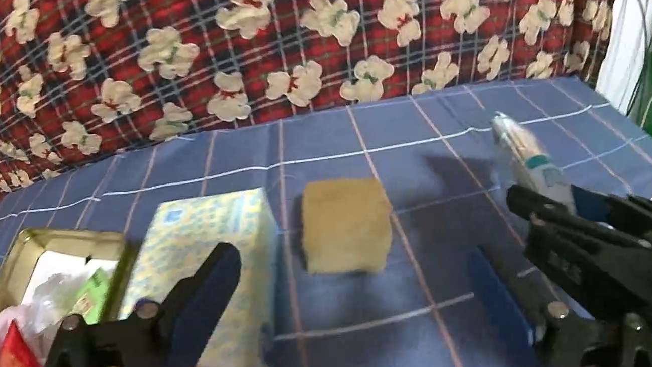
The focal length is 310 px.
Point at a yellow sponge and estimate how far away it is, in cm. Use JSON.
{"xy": [346, 214], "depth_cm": 20.5}
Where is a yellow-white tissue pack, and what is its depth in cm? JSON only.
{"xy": [184, 232], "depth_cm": 17.9}
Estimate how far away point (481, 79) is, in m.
0.441
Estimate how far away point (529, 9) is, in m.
0.374
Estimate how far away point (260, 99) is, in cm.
38.4
